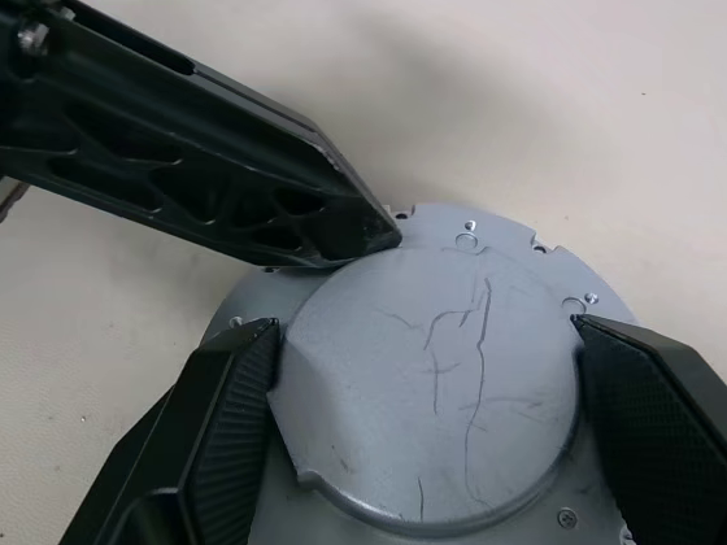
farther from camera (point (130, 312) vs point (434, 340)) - point (130, 312)
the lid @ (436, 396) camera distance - 8.7 cm
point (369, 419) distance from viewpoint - 8.5 cm
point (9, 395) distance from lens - 12.3 cm
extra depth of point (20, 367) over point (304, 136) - 3.9 cm
